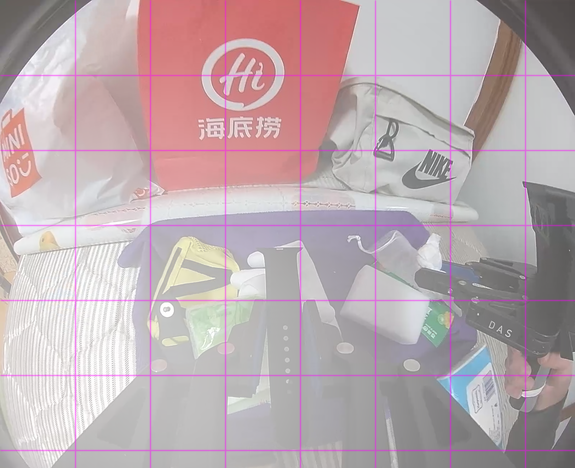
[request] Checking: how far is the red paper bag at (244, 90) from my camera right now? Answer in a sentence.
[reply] I'd estimate 0.186m.
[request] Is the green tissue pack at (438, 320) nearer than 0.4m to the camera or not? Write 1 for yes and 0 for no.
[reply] 1
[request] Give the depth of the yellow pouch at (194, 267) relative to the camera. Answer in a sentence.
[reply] It's roughly 0.191m from the lens.
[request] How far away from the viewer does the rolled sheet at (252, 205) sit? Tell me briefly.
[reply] About 0.227m.
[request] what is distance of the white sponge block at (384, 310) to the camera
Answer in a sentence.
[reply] The camera is 0.180m from the white sponge block at (384, 310).
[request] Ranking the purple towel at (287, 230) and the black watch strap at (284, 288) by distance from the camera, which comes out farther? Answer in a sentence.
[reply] The more distant is the purple towel.
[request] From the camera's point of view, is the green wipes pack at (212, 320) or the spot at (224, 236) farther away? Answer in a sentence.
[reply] The spot at (224, 236), it's more distant.
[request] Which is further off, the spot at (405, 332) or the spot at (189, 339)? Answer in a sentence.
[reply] The spot at (405, 332) is the more distant one.
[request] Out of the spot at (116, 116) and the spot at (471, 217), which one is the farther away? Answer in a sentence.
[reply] The spot at (471, 217) is further away.
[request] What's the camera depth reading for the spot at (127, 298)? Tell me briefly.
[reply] 0.178m, roughly.
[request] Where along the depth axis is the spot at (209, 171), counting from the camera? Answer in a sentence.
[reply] That's 0.262m.
